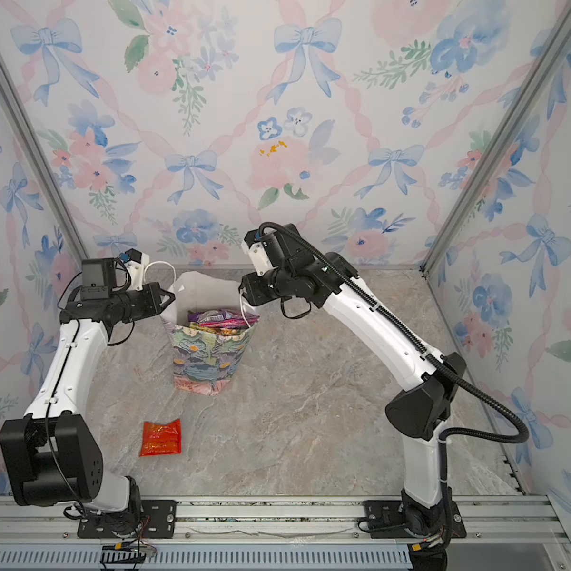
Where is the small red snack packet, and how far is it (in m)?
(157, 439), 0.847 m
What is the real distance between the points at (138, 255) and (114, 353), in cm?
38.3
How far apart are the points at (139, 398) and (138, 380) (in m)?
0.051
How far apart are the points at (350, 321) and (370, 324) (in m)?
0.034
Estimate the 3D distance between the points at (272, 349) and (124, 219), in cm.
61.4
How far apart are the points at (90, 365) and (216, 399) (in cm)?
46.1
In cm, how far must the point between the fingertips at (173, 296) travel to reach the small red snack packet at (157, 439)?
34.4
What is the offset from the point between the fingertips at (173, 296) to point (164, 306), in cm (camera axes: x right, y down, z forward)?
-1.1, 2.3, -4.2
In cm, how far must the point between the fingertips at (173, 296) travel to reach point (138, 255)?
12.7
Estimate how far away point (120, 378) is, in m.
0.970
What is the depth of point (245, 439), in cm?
86.4
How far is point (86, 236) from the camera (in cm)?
116.9
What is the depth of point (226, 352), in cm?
79.4
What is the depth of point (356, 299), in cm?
53.8
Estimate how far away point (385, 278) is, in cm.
121.4
